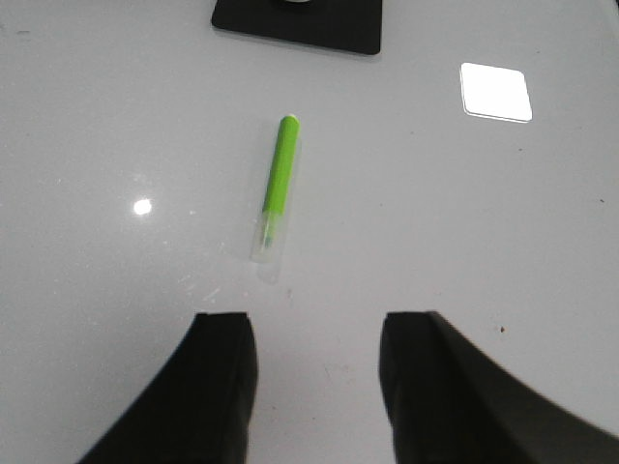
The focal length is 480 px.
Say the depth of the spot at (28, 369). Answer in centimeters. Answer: approximately 28.3 cm
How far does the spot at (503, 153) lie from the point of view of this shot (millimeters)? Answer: approximately 417 mm
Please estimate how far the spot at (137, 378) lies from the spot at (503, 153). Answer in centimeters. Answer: approximately 33.9 cm
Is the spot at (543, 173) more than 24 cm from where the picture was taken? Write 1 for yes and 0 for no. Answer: 1
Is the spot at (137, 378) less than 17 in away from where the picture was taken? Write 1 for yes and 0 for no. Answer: 1
